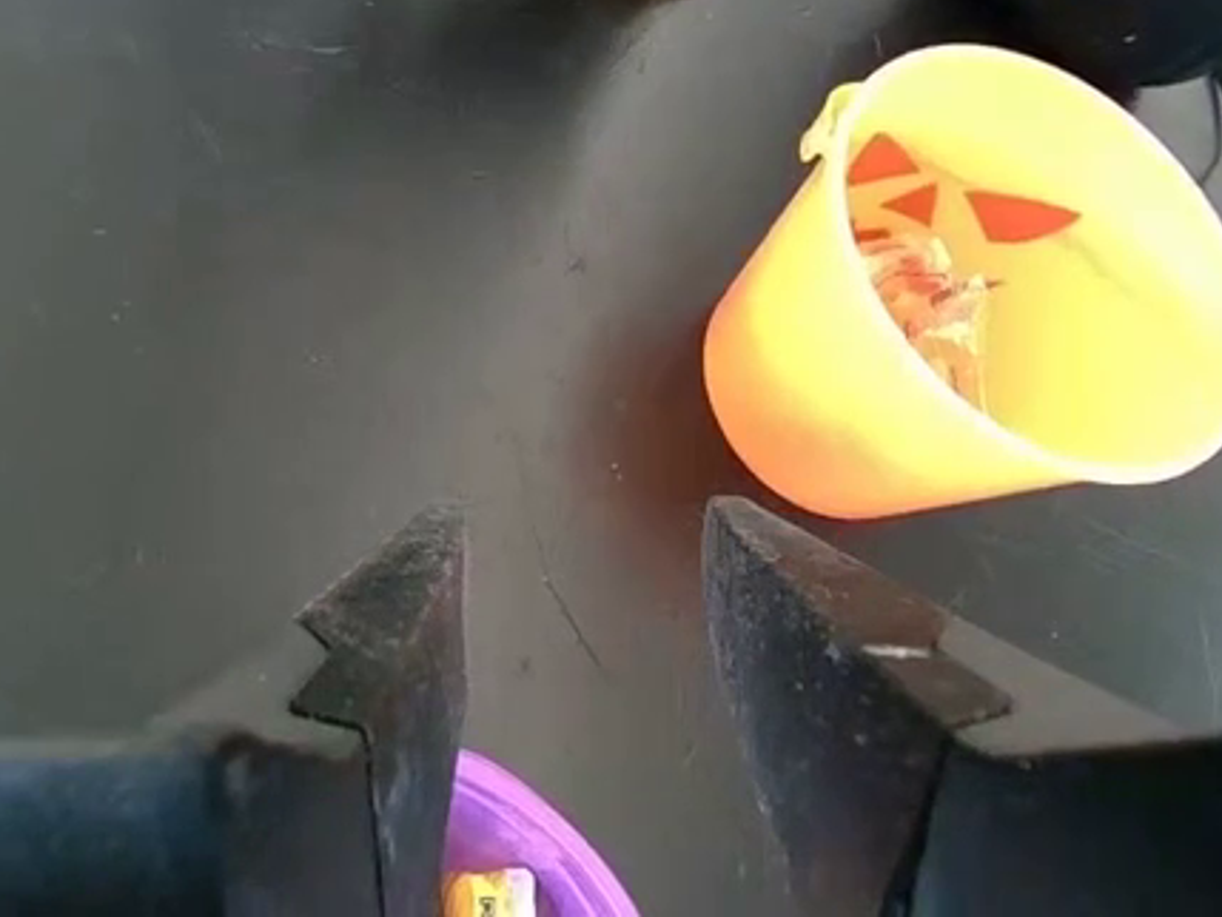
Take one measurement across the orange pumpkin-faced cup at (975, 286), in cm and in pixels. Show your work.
Actual span ≈ 13.9 cm
Opposite edges: (946, 46), (1001, 492)
Span in the image = sqrt((1001 - 946)^2 + (492 - 46)^2) = 449 px
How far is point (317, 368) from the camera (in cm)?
31.8
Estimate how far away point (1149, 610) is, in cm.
37.5
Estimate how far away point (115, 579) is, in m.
0.278
